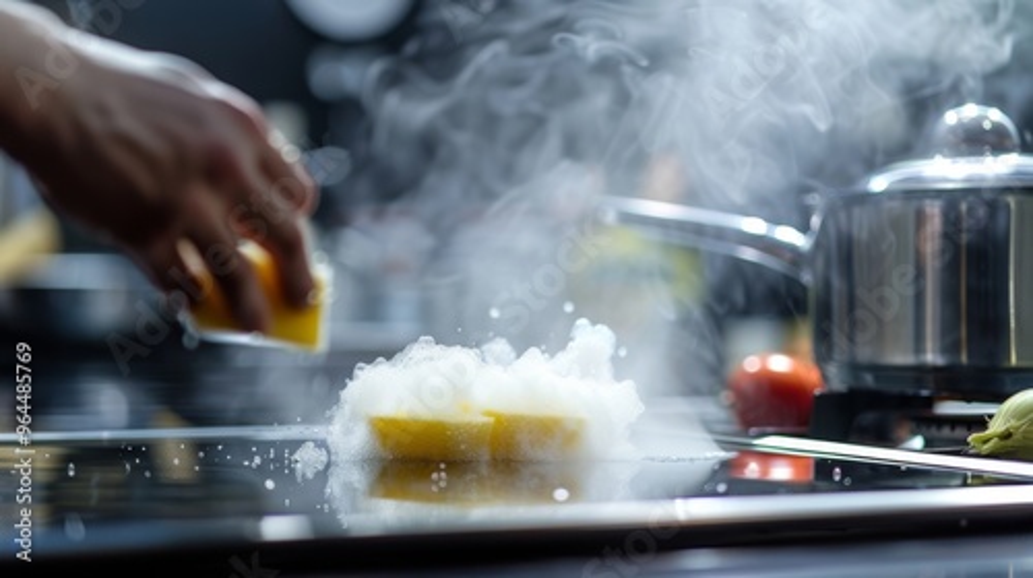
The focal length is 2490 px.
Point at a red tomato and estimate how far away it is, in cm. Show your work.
Pixel: (773, 391)
Edge pixels: (730, 397), (821, 384)
Size in the image = sqrt((821 - 730)**2 + (397 - 384)**2) = 92 px
True size ~ 6.4 cm
Distance from the camera = focal length * true size / size in the image = 2490 * 6.4 / 92 = 173.2 cm
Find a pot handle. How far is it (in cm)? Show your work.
Pixel: (715, 232)
Edge pixels: (600, 203), (808, 257)
Size in the image = sqrt((808 - 600)**2 + (257 - 203)**2) = 215 px
True size ~ 14.1 cm
Distance from the camera = focal length * true size / size in the image = 2490 * 14.1 / 215 = 163.3 cm
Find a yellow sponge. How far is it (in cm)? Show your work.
Pixel: (480, 436)
Edge pixels: (374, 438), (581, 436)
Size in the image = sqrt((581 - 374)**2 + (438 - 436)**2) = 207 px
True size ~ 10.1 cm
Distance from the camera = focal length * true size / size in the image = 2490 * 10.1 / 207 = 121.5 cm
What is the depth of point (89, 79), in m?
1.15
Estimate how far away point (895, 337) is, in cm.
150.5
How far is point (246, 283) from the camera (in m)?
1.21
